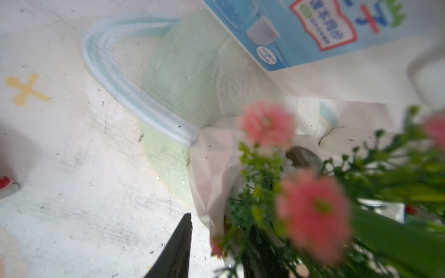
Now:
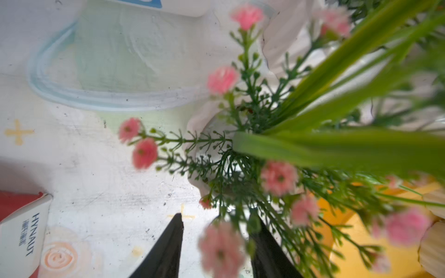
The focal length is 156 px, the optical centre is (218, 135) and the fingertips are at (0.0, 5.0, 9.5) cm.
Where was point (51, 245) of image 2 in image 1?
out of view
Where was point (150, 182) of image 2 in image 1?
[150, 222]
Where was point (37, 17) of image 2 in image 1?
out of view
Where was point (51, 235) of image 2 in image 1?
out of view
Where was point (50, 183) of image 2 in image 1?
[28, 171]
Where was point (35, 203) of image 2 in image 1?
out of view
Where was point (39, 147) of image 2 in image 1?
[44, 121]
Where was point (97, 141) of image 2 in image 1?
[120, 151]
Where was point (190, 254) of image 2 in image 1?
out of view
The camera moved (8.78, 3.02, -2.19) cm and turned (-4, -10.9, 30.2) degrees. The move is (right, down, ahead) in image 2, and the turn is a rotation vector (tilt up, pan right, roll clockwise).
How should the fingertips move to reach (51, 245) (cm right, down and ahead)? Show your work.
Same point in image 1: out of view, so can't triangulate
Depth by eye ≈ 17.0 cm
Right of the camera ≈ -18.2 cm
Down from the camera ≈ 11.3 cm
From the fingertips = (right, down, depth) - fingertips = (-18.2, 11.3, 17.0) - (0.0, 5.0, 9.5) = (-18.2, 6.3, 7.5) cm
Is that point where the fingertips would close? no
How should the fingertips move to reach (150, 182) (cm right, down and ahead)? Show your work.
Same point in image 1: (150, 222)
Lens distortion: small
Corrected for the turn = (150, 222) rotated by (4, 10.9, -30.2) degrees = (229, 219)
Shift in x = 229 - 150 = 79 px
Pixels from centre = 229 - 218 = 11 px
Depth = (focal length × move right - pixels from centre × move ahead) / shift = (156 × 8.78 - 11 × (-2.19)) / 79 = (1369.68 - (-24.09)) / 79 = 1393.77 / 79 = 17.6 cm
Right of the camera ≈ -7.7 cm
Down from the camera ≈ 5.0 cm
From the fingertips = (right, down, depth) - fingertips = (-7.7, 5.0, 17.6) - (0.0, 5.0, 9.5) = (-7.7, 0.0, 8.1) cm
Is that point where the fingertips would close? no
